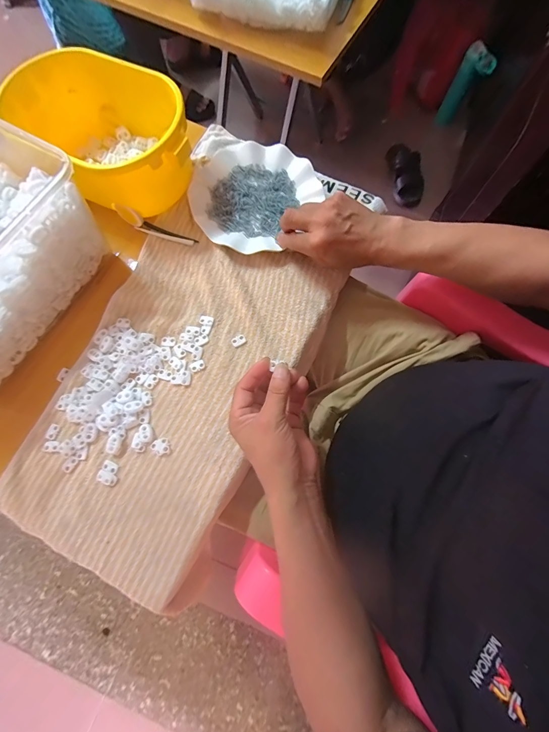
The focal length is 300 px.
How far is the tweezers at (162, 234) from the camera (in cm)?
44.2
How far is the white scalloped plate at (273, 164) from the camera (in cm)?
44.0
